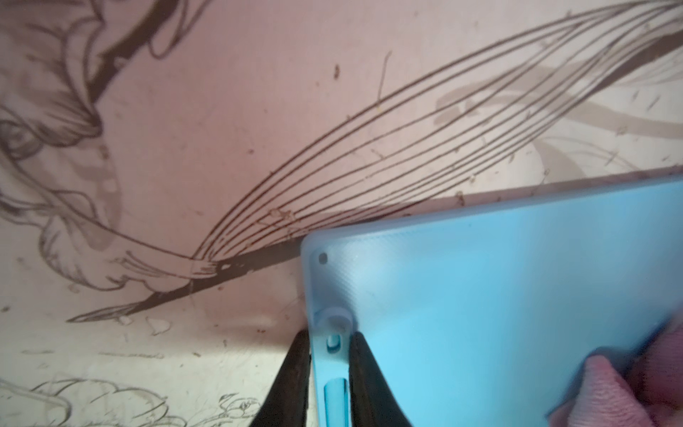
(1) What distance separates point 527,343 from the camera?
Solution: 0.119 metres
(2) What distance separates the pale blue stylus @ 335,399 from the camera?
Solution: 0.101 metres
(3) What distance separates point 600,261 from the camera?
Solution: 0.107 metres
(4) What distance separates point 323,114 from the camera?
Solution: 0.060 metres
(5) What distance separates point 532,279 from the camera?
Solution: 0.103 metres
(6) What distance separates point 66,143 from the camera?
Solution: 0.052 metres
